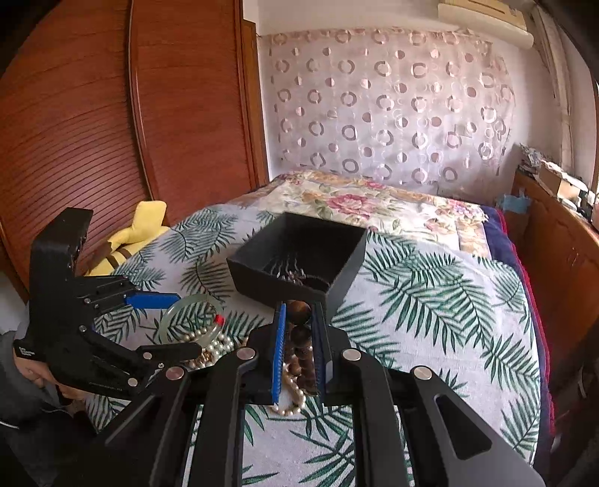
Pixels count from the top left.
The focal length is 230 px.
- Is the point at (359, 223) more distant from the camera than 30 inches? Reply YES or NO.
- YES.
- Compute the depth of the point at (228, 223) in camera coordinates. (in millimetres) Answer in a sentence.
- From the viewpoint of this photo, the point at (228, 223) is 453 millimetres away.
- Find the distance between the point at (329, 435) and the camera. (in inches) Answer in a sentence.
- From where the picture was taken, the point at (329, 435) is about 5.6 inches away.
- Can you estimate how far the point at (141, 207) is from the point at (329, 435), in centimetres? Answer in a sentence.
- The actual distance between the point at (329, 435) and the point at (141, 207) is close to 71.1 centimetres.
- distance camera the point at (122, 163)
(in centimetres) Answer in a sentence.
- The point at (122, 163) has a depth from the camera of 67.5 centimetres.
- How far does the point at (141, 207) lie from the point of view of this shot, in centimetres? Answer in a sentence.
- From the viewpoint of this photo, the point at (141, 207) is 56.7 centimetres away.
